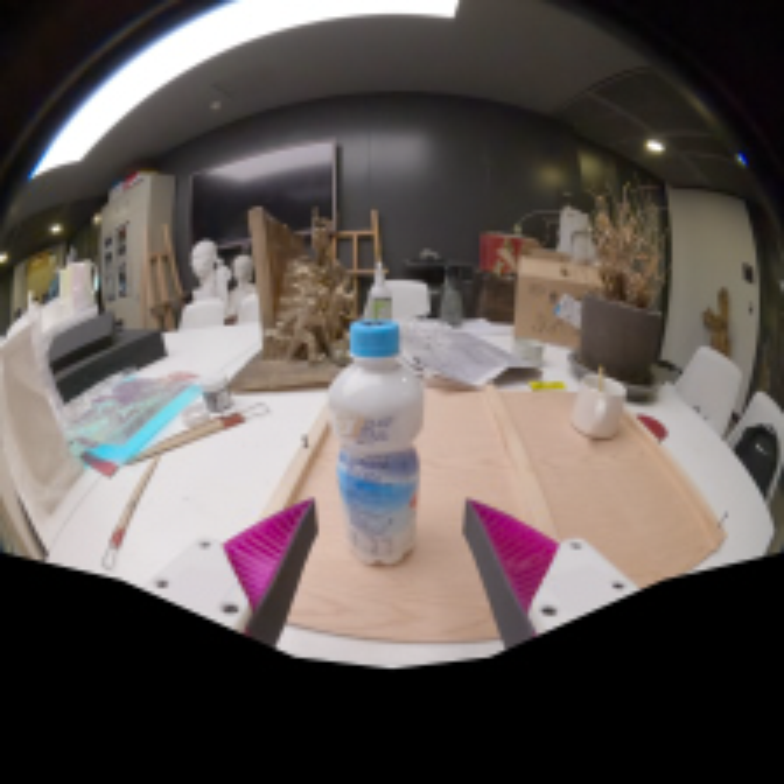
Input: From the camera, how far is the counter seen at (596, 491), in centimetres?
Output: About 30.5 centimetres
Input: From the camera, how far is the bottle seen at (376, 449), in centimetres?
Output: About 19.0 centimetres
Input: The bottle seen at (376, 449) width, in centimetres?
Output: About 4.5 centimetres
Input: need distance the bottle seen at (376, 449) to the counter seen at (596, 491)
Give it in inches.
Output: About 11.9 inches
